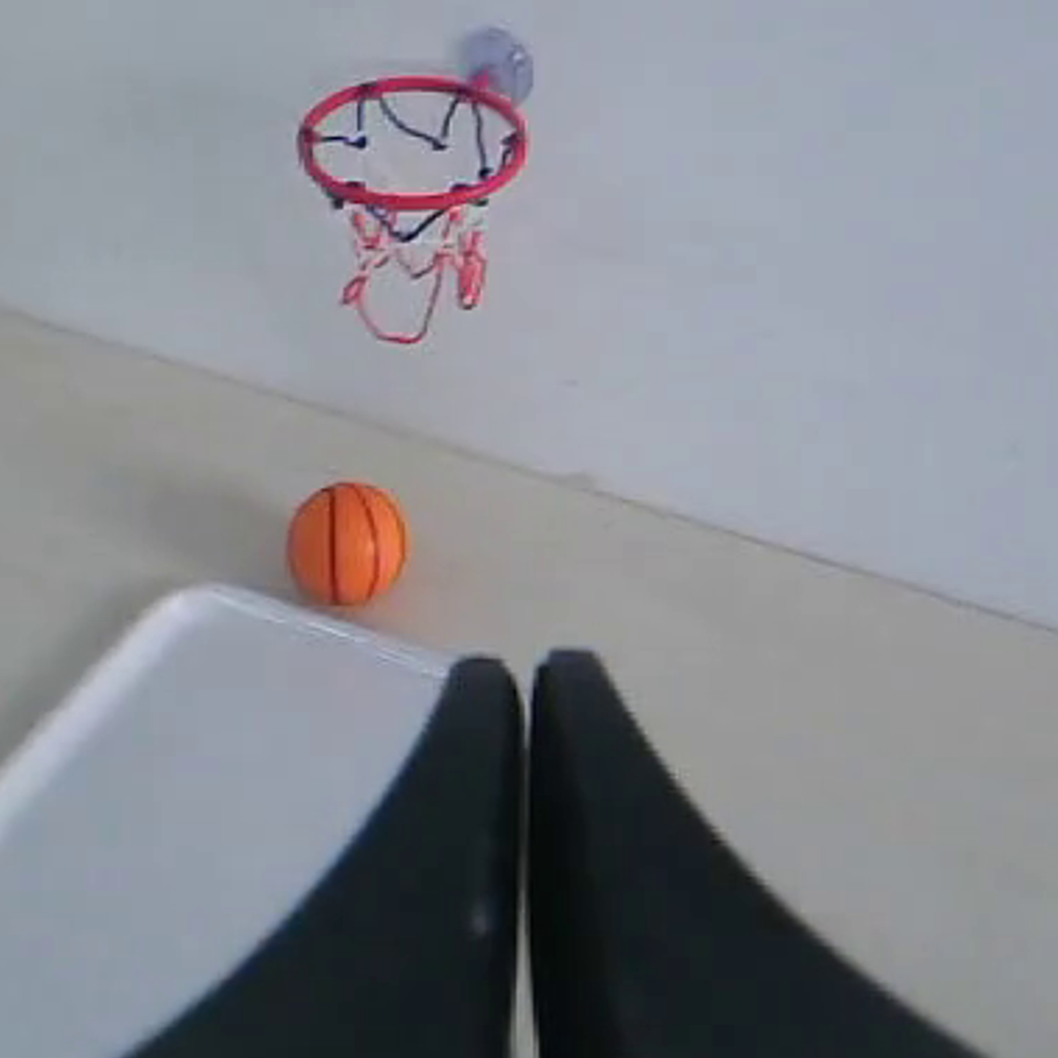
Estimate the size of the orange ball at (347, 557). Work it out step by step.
True size: about 5.8 cm
Edges: (347, 484), (347, 604)
Apparent size = 604 - 484 = 120 px
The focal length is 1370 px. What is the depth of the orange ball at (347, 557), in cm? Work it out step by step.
Depth = focal length * true size / apparent size = 1370 * 5.8 / 120 = 66.2 cm
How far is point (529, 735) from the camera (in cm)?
10.1
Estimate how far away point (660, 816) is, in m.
0.089
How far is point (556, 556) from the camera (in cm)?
72.8
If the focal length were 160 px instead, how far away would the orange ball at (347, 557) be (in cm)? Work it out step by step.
Depth = focal length * true size / apparent size = 160 * 5.8 / 120 = 7.7 cm
